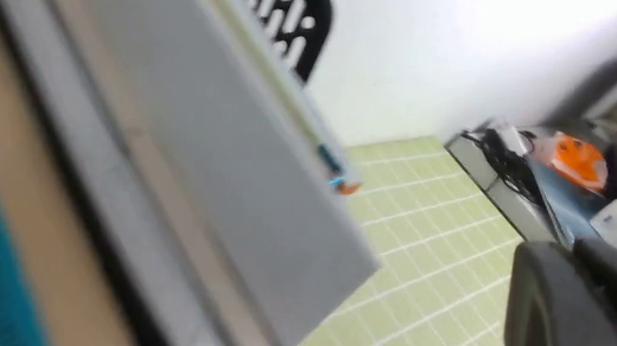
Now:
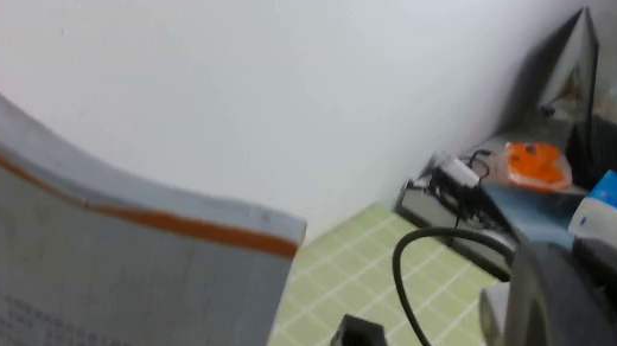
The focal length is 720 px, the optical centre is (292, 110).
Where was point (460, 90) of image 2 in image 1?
[554, 59]
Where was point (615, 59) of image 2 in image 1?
out of view
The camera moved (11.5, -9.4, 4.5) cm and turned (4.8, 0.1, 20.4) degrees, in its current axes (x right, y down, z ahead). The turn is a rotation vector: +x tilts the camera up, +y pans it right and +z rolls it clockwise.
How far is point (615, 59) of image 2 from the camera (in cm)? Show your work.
In image 1: out of view, so can't triangulate
Depth ≈ 149.9 cm
